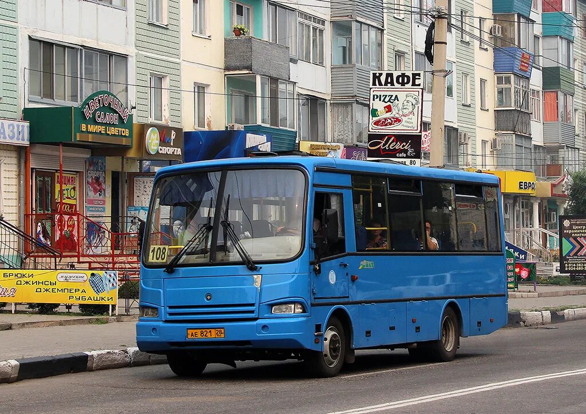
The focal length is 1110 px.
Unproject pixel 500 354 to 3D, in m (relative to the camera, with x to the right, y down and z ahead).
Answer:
(3.10, 2.20, 16.64)

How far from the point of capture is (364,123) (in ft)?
144

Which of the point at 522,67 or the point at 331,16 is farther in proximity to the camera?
the point at 522,67

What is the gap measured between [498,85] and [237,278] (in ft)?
153

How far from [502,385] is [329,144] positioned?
29.3 m

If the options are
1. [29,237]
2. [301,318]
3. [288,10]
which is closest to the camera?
[301,318]

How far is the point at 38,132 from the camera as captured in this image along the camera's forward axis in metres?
27.4

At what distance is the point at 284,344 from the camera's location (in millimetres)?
12398

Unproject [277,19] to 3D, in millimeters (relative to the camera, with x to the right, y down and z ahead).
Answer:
(-549, -6538, 38844)

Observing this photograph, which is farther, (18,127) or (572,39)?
(572,39)

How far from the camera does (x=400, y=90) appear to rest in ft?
75.2

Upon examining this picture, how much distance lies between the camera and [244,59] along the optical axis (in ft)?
118

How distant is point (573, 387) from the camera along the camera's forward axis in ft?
37.3

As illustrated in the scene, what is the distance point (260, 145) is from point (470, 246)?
60.0 ft

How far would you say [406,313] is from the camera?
14.9 meters

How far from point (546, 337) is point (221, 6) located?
65.1 feet

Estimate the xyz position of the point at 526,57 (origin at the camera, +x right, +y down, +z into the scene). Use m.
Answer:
(12.27, -7.88, 58.59)

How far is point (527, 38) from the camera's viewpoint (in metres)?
59.6

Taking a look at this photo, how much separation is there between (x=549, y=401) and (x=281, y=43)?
2984 cm

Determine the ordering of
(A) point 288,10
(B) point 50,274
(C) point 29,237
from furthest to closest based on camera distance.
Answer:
1. (A) point 288,10
2. (C) point 29,237
3. (B) point 50,274

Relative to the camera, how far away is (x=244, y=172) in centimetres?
1322

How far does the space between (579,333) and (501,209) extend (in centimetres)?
383

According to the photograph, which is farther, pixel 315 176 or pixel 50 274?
pixel 50 274
